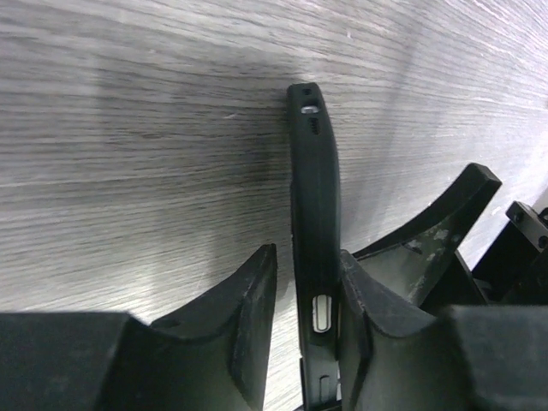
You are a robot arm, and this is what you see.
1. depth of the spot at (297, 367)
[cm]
28.1 centimetres
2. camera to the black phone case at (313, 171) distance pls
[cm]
10.7 centimetres
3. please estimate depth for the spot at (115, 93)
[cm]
10.9 centimetres
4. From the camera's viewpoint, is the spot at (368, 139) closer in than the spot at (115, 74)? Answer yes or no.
No
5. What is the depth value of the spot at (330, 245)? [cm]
10.6 centimetres
